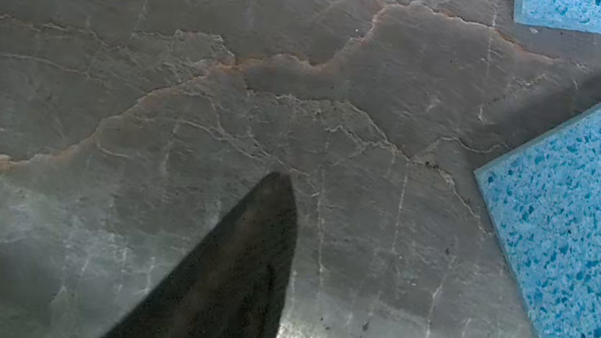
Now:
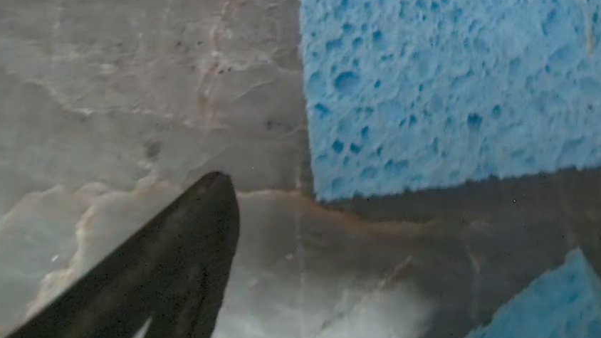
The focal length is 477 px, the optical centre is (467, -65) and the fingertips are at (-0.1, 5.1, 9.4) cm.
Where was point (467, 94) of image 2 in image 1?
out of view
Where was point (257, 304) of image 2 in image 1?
[461, 80]
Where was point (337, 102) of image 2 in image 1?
out of view
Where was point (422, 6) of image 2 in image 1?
out of view
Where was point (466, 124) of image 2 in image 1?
[594, 0]
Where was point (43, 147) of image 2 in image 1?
out of view
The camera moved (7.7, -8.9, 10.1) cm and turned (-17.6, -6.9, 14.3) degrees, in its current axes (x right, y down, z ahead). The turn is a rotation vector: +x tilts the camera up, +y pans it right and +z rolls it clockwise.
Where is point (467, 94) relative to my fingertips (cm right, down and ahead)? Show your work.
In image 1: out of view, so can't triangulate
Estimated depth ≈ 9.7 cm
Right of the camera ≈ 0.0 cm
Down from the camera ≈ 3.0 cm
Offset = (right, down, depth) - fingertips = (0.0, 3.0, 9.7) - (-0.1, 5.1, 9.4) = (0.1, -2.1, 0.3) cm
If I closed now, would that point be between the fingertips? maybe
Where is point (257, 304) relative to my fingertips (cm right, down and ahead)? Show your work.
In image 1: (461, 80)
Lens distortion: small
With the camera's turn undone = (461, 80) rotated by (17.6, 6.9, -14.3) degrees = (535, -79)
Parallax in y = -79 - 304 = -383 px
Pixels from centre = -79 - (-65) = -14 px
Depth = (focal length · move down - pixels from centre · move ahead) / parallax = (477 · (-8.9) - (-14) · 10.1) / (-383) = (-4245.3 - (-141.4)) / (-383) = -4103.9 / (-383) = 10.7 cm
Right of the camera ≈ -4.7 cm
Down from the camera ≈ 7.8 cm
Offset = (right, down, depth) - fingertips = (-4.7, 7.8, 10.7) - (-0.1, 5.1, 9.4) = (-4.6, 2.7, 1.3) cm
If I closed now, would that point be between the fingertips? no
